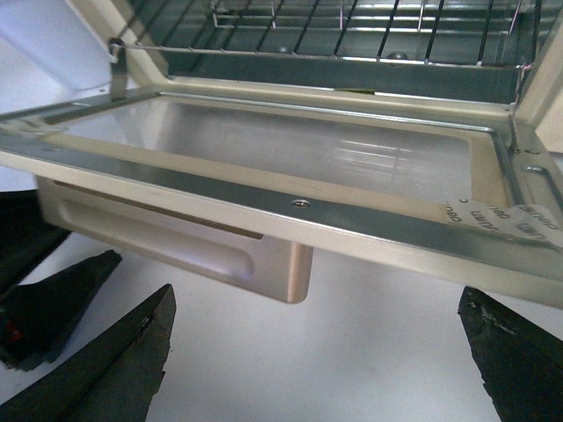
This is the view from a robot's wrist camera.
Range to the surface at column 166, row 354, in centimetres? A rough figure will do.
~9 cm

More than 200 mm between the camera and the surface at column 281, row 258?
No

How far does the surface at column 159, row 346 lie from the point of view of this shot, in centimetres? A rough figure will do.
~9 cm

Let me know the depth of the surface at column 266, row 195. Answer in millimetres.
~120 mm

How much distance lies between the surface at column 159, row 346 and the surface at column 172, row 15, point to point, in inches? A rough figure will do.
~11 in

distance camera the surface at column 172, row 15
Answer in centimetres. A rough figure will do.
~28 cm

